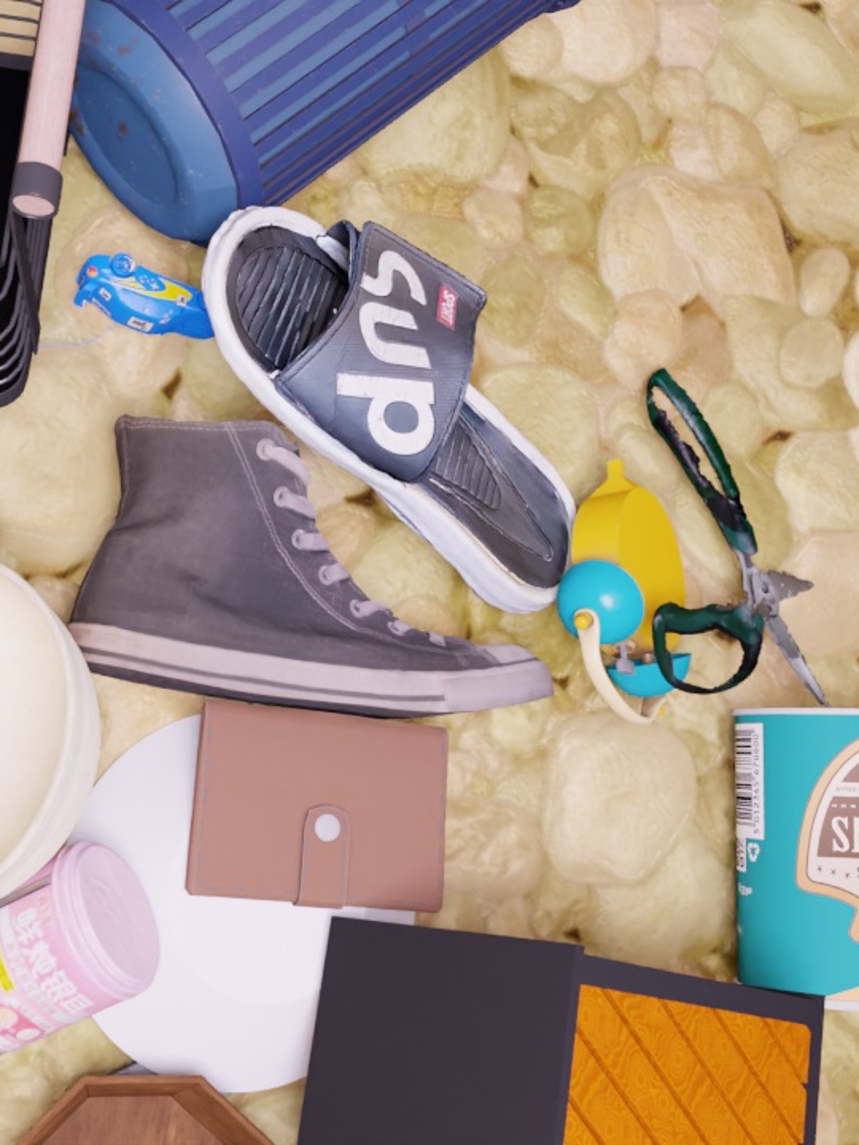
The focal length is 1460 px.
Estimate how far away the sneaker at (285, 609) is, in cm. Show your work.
Opposite edges: (70, 612), (552, 680)
Real span across the view ≈ 22.5 cm
Span in pixels = √((552 − 70)² + (680 − 612)²) = 487 px
Depth = focal length × real span ÷ span in pixels = 1460 × 22.5 ÷ 487 = 67.5 cm
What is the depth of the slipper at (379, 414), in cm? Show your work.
Opposite edges: (218, 228), (571, 537)
Real span across the view ≈ 21.5 cm
Span in pixels = √((571 − 218)² + (537 − 228)²) = 469 px
Depth = focal length × real span ÷ span in pixels = 1460 × 21.5 ÷ 469 = 66.9 cm
